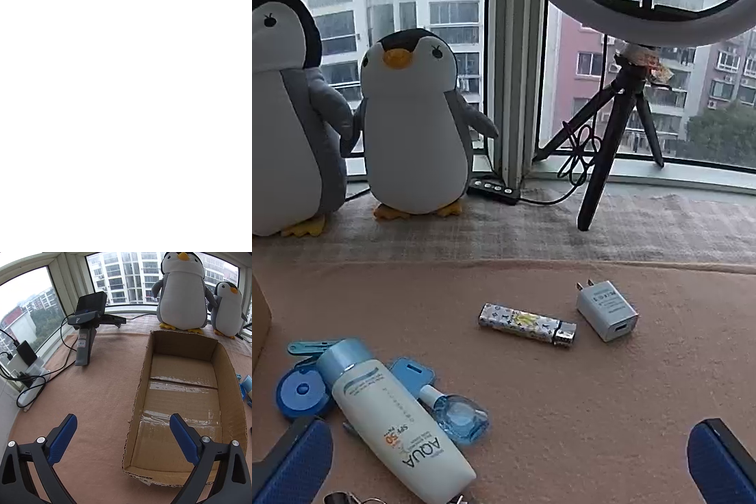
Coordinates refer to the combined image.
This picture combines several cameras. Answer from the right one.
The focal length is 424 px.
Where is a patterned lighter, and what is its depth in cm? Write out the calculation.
Position in the image: (527, 325)
Endpoints: (480, 313), (574, 336)
Size in the image = √((574 − 480)² + (336 − 313)²) = 97 px
Real size ≈ 8.3 cm
Depth = focal length × real size / size in the image = 424 × 8.3 / 97 = 36.3 cm
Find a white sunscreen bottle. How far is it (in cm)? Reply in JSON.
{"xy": [397, 424], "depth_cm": 26.1}
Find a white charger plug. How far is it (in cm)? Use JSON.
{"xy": [606, 311], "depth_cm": 35.2}
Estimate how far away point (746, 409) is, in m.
0.30
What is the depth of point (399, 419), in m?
0.26
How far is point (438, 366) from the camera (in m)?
0.33
